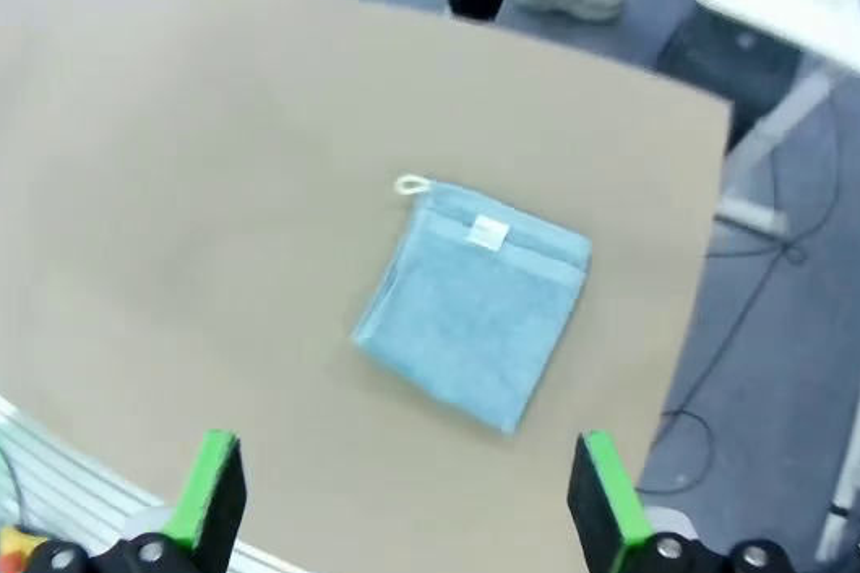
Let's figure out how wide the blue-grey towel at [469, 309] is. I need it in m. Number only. 0.167
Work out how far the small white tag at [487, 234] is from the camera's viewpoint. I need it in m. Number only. 0.540
